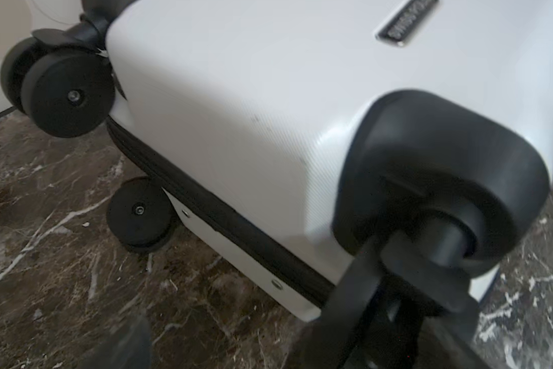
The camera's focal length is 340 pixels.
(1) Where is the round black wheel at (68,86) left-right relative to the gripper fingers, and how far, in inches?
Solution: 5.6 in left.
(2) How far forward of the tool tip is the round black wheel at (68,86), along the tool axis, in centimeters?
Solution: Roughly 15.1 cm.
